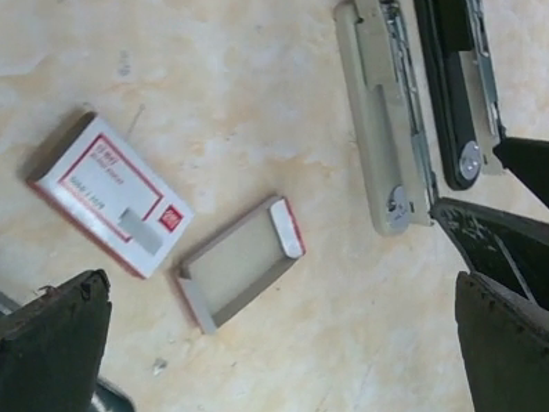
What is the distance between pixel [203, 10] and pixel [448, 376], measured point to point? [cm] Leave out the unit. -> 35.3
How far does the camera sit from pixel [86, 205]? [cm] Leave out the unit. -> 24.5
Tell me which of pixel [98, 11] and pixel [487, 409] is more distant from the lens. -> pixel [98, 11]
Given 96 centimeters, is pixel [448, 376] nearer the camera than that? Return a boolean. -> true
depth from camera for pixel [203, 10]
[cm] Leave out the unit. -> 28.4
Distance of pixel [235, 156] from the lens? [cm] Leave out the unit. -> 30.9
How far off is pixel [202, 127] from whoever took this picture? [cm] Leave out the unit. -> 29.2
